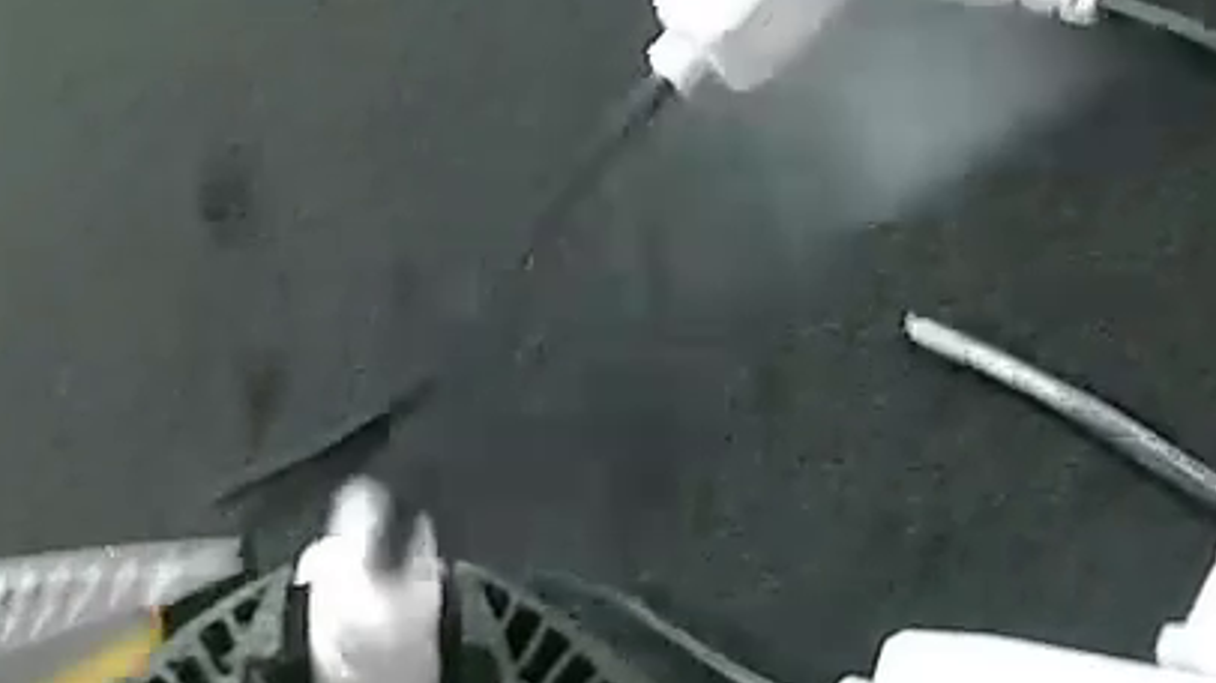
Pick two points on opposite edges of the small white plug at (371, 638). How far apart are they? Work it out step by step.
Actual span ≈ 1.2 cm
Edge pixels: (307, 636), (438, 641)
Span in the image = √((438 - 307)² + (641 - 636)²) = 131 px
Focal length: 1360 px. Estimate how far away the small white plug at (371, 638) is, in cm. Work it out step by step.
Distance = focal length · actual span / span in the image = 1360 · 1.2 / 131 = 12.5 cm
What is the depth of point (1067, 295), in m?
0.22
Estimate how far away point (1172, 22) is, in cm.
22.5
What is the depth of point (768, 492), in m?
0.23
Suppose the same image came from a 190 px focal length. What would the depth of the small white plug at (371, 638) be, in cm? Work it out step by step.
Distance = focal length · actual span / span in the image = 190 · 1.2 / 131 = 1.7 cm
